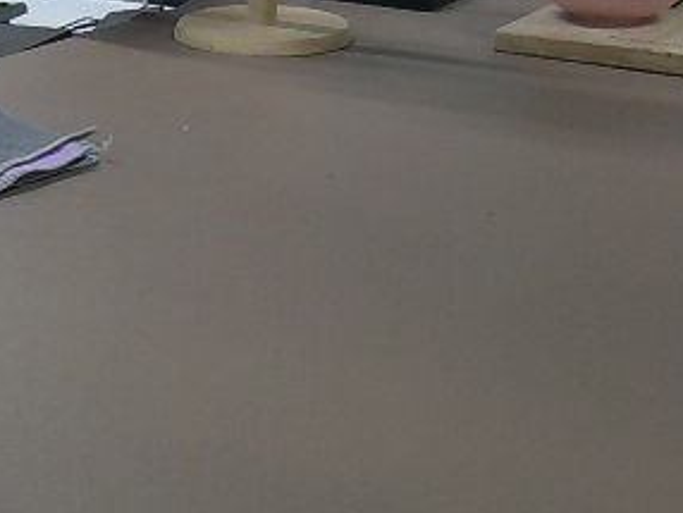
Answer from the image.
[INFO] viewer distance to pixel (251, 36): 35in.
[INFO] 3D distance between pixel (595, 478) and pixel (41, 476): 7in.
[INFO] depth order pixel (595, 478) vs pixel (256, 366) - farther: Pixel (256, 366).
[INFO] nearest pick (pixel (77, 165), pixel (41, 476)): Pixel (41, 476).
[INFO] pixel (452, 504) depth (from camera): 13in.
[INFO] viewer distance to pixel (39, 416): 15in.
